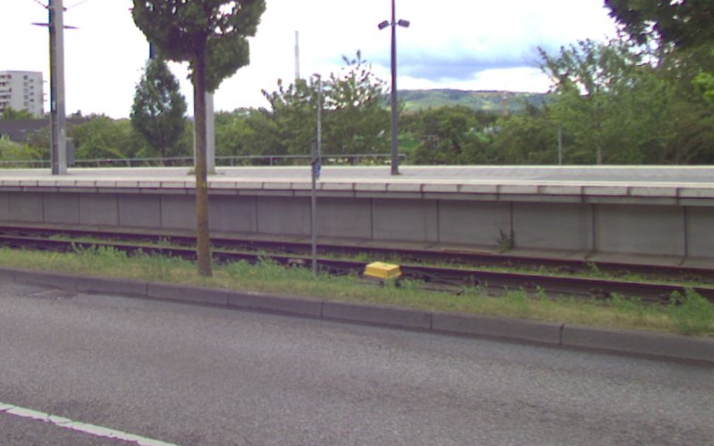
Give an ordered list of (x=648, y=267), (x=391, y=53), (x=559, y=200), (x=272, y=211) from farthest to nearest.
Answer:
(x=391, y=53) → (x=272, y=211) → (x=559, y=200) → (x=648, y=267)

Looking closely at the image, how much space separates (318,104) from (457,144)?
14.8m

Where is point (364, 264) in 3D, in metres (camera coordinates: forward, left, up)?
(12.75, -0.06, -0.56)

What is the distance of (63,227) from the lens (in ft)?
59.8

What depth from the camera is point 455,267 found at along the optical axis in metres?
13.4

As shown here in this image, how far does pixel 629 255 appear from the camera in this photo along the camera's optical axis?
549 inches

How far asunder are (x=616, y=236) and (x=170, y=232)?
822 cm

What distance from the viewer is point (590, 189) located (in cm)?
1354

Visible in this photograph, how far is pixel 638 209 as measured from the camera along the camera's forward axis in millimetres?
14014

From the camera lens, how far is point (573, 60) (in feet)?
94.2

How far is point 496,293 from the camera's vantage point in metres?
11.7

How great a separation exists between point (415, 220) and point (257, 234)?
3178 millimetres

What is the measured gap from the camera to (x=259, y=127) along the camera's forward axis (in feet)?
119

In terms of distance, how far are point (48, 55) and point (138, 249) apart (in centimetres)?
979

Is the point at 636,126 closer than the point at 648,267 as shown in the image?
No

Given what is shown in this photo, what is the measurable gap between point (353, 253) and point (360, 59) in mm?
19869

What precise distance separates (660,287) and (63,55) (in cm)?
1632

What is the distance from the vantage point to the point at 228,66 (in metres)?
10.1

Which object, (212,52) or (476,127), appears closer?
(212,52)

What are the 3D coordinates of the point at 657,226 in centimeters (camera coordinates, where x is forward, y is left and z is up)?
(1394, -418, 1)

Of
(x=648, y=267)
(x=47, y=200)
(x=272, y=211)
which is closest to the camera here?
(x=648, y=267)

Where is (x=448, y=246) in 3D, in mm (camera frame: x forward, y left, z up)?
(15050, -1405, -355)

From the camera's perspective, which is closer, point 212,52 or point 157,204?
point 212,52
